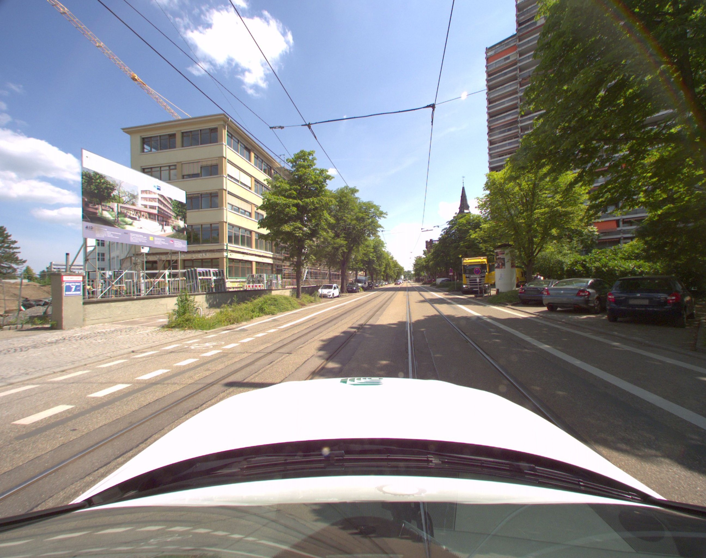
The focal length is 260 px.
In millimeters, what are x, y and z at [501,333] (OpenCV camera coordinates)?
(3993, 1540, 7358)

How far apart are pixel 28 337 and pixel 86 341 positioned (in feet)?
6.78

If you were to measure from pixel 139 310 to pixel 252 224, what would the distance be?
26.8m

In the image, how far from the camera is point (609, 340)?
21.1 feet

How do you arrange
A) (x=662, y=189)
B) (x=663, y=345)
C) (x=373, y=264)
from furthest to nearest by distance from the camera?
(x=373, y=264)
(x=662, y=189)
(x=663, y=345)

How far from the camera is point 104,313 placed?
1057 cm

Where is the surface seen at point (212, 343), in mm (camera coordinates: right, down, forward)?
(-3984, 1783, 7233)

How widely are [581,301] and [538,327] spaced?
4.05 metres

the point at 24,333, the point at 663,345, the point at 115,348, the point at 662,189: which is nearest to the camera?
the point at 663,345

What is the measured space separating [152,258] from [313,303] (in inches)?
1014

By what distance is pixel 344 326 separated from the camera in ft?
29.8

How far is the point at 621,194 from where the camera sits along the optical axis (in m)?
9.67

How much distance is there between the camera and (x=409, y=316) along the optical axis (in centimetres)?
1141

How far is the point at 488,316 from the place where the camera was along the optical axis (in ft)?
36.1

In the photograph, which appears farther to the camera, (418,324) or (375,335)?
(418,324)

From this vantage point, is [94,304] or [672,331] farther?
[94,304]

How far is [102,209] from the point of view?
11079 mm

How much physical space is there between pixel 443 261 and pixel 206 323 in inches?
2266

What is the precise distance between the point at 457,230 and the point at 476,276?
11848 millimetres

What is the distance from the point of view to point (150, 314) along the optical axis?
12.5 m

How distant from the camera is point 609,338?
672 cm

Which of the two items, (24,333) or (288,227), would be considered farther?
(288,227)

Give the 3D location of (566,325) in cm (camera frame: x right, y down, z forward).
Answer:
(684, 156, 866)
